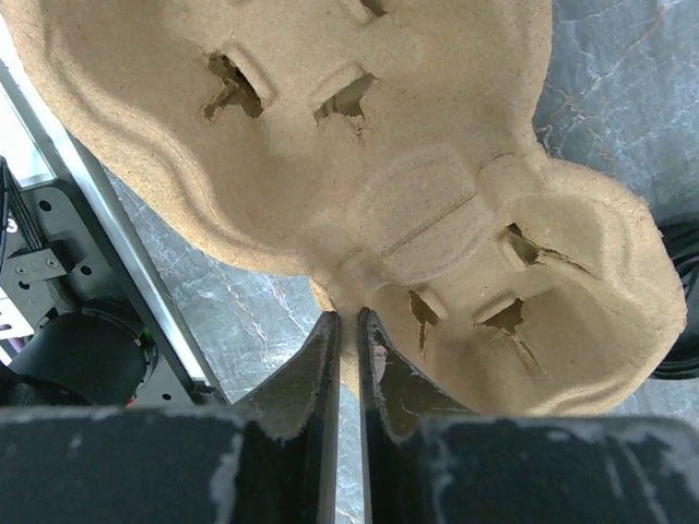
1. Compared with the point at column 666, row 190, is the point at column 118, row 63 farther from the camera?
nope
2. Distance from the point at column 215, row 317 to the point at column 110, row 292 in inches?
2.4 inches
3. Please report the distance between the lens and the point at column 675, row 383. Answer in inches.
11.9 inches
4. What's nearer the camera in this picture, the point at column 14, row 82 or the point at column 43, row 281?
the point at column 14, row 82
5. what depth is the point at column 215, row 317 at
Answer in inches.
11.3 inches
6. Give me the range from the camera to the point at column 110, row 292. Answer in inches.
10.6 inches
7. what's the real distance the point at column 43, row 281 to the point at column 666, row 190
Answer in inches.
13.4 inches
